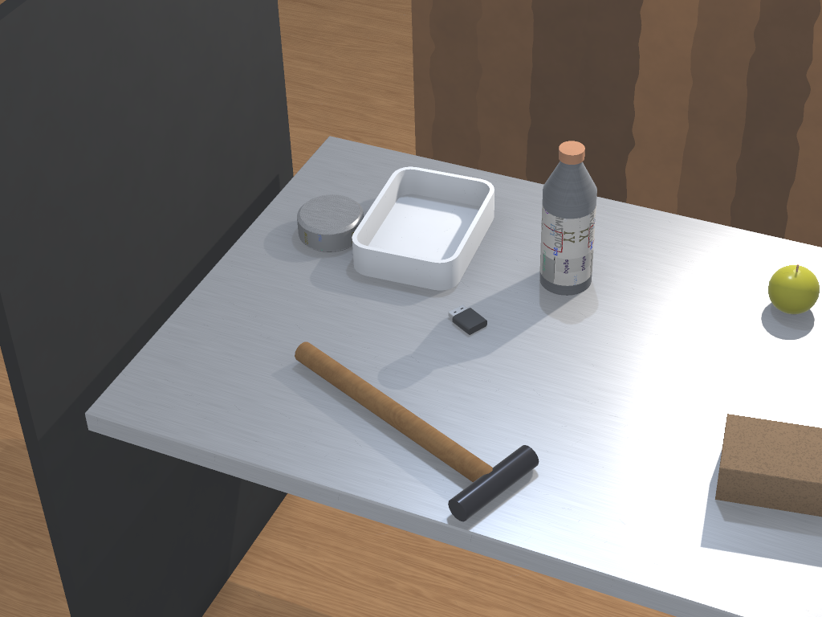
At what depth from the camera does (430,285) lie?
185.1 cm

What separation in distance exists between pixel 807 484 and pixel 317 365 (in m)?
0.554

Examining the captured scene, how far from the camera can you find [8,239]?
5.270ft

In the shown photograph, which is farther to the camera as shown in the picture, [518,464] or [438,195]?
[438,195]

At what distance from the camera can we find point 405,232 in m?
1.941

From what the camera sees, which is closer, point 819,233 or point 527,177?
point 819,233

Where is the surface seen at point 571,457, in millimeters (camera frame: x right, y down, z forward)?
(173, 160, 1624)

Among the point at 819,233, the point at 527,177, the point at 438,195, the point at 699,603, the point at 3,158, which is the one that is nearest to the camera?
the point at 699,603

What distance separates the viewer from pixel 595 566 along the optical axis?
4.936 ft

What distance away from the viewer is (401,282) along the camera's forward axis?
1.864 meters

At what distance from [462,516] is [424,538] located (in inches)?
34.48

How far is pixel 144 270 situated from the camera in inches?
74.22

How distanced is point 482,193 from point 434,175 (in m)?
0.068

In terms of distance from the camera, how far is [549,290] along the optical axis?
6.048 feet

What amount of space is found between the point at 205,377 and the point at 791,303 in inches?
27.05

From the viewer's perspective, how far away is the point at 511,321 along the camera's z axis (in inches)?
70.95

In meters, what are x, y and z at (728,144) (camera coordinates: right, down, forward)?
(0.468, -0.242, 2.231)
